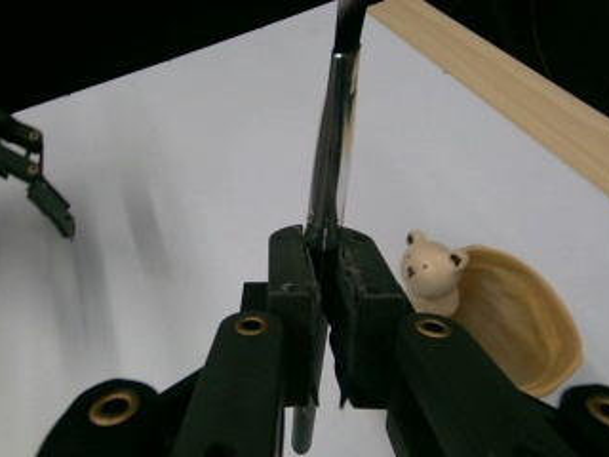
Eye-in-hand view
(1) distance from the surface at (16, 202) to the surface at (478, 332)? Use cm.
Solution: About 41.0 cm
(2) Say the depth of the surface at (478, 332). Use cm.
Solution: About 25.6 cm
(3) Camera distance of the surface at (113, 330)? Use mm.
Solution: About 291 mm
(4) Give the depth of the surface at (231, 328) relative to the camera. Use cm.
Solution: About 7.1 cm
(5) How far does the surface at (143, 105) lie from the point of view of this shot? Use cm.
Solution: About 44.5 cm
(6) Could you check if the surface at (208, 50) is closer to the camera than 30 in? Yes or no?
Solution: Yes
